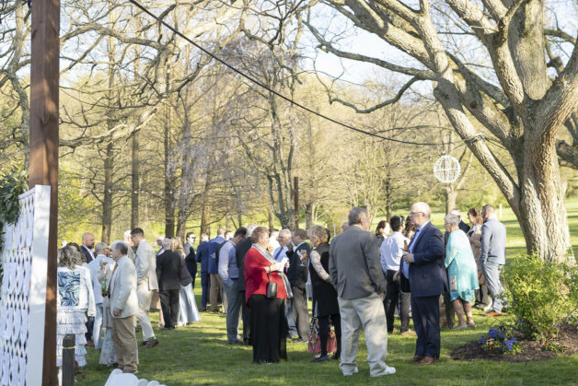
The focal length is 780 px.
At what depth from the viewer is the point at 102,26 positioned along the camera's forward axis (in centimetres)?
1063

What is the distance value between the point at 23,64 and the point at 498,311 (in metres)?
10.2

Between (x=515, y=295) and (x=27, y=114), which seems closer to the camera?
(x=515, y=295)

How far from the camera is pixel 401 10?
15470mm

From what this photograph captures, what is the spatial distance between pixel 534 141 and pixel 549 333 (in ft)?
17.0

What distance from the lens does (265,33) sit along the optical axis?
478 inches

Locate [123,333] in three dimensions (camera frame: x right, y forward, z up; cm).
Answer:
(-230, 1086, -197)

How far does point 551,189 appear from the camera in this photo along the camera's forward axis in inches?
592

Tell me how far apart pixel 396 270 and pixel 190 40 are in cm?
548

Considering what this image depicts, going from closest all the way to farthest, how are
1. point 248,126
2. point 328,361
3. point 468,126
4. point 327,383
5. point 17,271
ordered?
point 17,271 → point 327,383 → point 328,361 → point 468,126 → point 248,126

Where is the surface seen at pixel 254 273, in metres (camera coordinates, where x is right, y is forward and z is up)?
(-0.52, 11.66, -1.20)

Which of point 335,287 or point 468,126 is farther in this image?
point 468,126

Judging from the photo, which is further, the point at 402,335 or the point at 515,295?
the point at 402,335

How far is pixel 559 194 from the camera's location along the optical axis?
15301 mm

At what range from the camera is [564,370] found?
917cm

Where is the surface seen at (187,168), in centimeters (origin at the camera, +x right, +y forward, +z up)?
(-421, 3226, 103)

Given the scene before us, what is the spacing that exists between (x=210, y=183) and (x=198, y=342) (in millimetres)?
20021

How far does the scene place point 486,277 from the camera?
1537cm

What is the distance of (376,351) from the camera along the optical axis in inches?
383

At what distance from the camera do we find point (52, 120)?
6607 mm

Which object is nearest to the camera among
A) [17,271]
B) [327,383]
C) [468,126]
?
[17,271]

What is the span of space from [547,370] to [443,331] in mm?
4167

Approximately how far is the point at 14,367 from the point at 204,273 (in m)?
14.3
